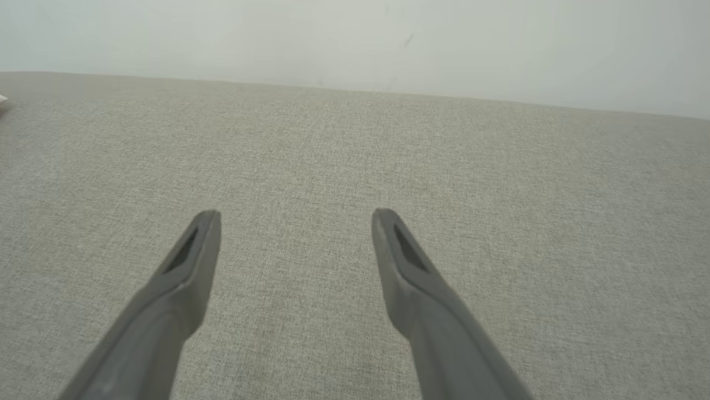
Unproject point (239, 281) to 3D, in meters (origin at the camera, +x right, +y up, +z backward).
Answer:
(-0.064, -0.045, -0.207)

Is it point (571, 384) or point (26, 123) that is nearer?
point (571, 384)

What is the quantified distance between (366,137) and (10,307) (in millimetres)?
258

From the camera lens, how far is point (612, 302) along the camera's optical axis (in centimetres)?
21.5

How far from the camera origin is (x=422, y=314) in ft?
0.27

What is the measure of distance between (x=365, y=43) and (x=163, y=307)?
0.49 metres

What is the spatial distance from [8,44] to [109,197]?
599 millimetres

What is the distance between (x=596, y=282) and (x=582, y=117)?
206mm

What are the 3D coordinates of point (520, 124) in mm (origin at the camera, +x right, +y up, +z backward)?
(141, 65, -343)

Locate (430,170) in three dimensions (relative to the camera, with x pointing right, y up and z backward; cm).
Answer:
(5.3, 2.2, -28.2)

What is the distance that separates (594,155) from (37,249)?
15.49 inches

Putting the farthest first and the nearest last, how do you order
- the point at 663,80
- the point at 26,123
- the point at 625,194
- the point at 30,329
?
the point at 663,80
the point at 26,123
the point at 625,194
the point at 30,329

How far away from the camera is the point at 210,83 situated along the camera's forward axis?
407 mm

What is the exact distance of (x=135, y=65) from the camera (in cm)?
56.2

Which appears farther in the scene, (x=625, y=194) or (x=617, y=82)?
(x=617, y=82)

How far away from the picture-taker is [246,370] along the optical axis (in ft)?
0.58

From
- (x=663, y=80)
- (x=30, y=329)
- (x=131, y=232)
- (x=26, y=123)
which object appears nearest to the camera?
(x=30, y=329)

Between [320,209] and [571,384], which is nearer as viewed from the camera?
[571,384]

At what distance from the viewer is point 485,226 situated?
245 millimetres

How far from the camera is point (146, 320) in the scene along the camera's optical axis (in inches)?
2.70

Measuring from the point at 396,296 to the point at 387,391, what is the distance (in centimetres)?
10.8

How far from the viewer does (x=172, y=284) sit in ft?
0.25

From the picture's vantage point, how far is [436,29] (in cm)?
47.7
